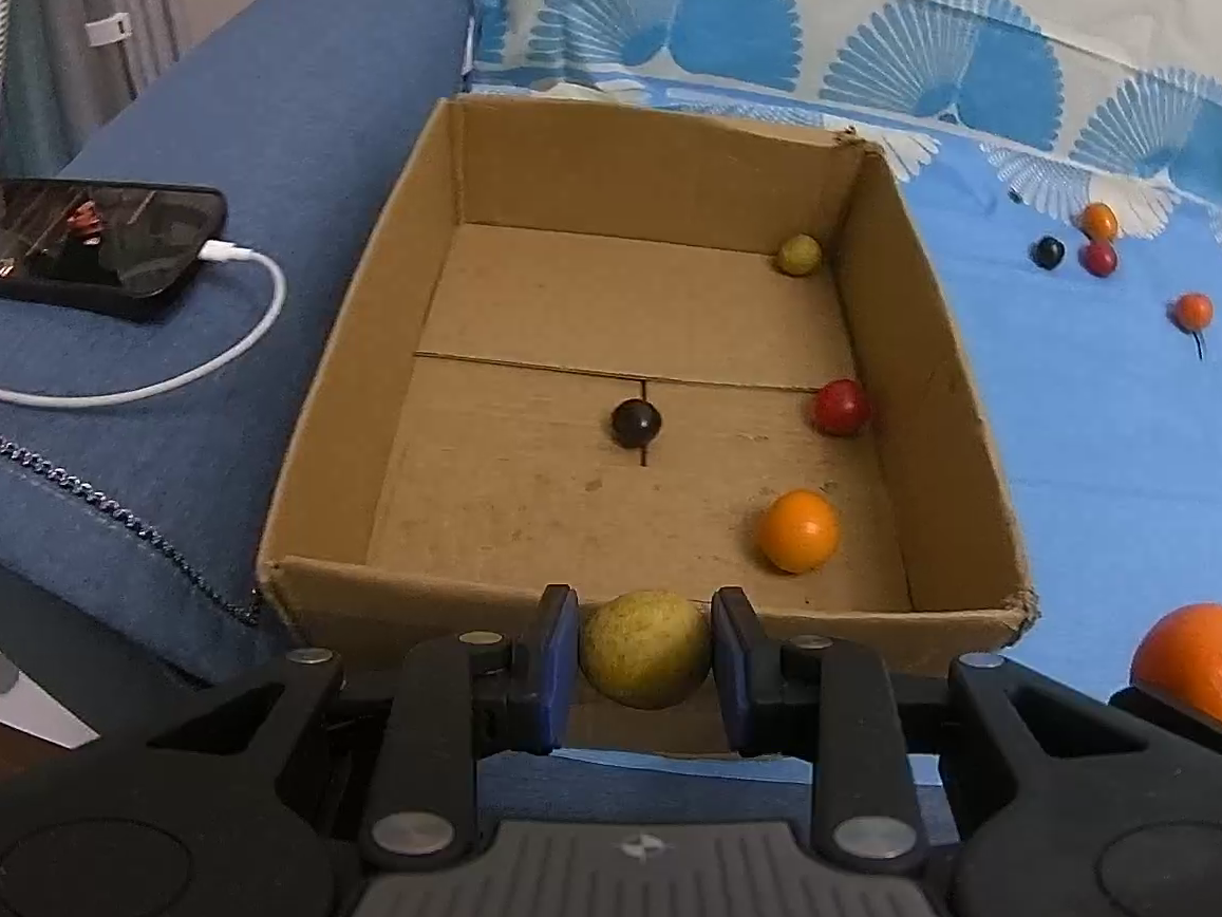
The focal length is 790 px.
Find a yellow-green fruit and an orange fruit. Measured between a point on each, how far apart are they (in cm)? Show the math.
Yellow-green fruit: pixel (649, 640), depth ≈ 13.1 cm
Orange fruit: pixel (1206, 655), depth ≈ 13.3 cm
Offset across the image ≈ 12.2 cm
Depth offset = 13.3 − 13.1 = 0.2 cm
Distance = √(offset across the image² + depth offset²) = √(12.2² + 0.2²) = 12.2 cm
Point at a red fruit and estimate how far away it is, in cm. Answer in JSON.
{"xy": [842, 407], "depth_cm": 42.7}
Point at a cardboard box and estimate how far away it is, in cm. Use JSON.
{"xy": [561, 259], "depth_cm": 51.2}
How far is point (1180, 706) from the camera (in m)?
0.13
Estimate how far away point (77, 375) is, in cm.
24.5
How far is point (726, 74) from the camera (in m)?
0.72
